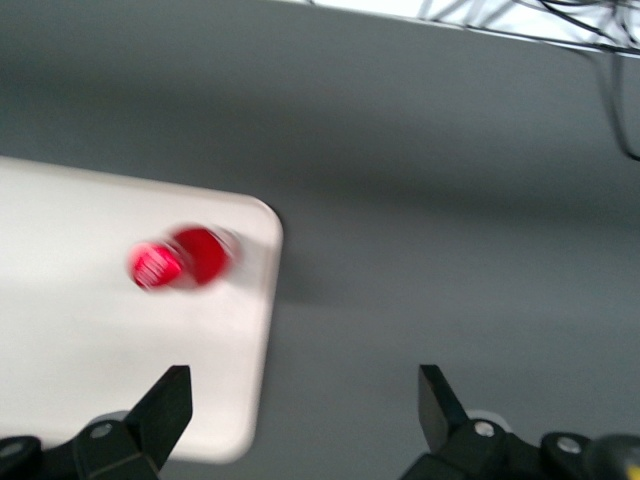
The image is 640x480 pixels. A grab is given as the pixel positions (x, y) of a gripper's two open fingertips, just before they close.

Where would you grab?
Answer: [[160, 305], [186, 222]]

